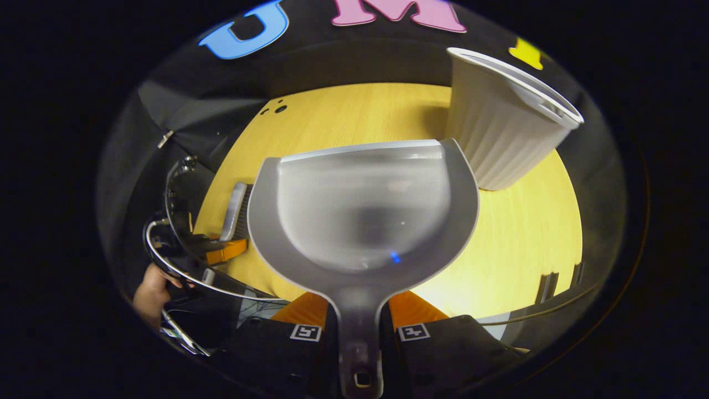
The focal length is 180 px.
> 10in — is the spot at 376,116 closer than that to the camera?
No
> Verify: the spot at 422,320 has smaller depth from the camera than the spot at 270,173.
Yes
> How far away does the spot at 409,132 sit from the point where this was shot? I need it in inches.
14
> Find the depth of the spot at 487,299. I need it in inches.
8
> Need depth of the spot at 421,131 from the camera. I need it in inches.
14
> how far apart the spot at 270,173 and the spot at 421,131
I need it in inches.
13
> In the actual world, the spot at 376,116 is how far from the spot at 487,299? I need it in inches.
20
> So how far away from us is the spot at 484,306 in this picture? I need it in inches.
7
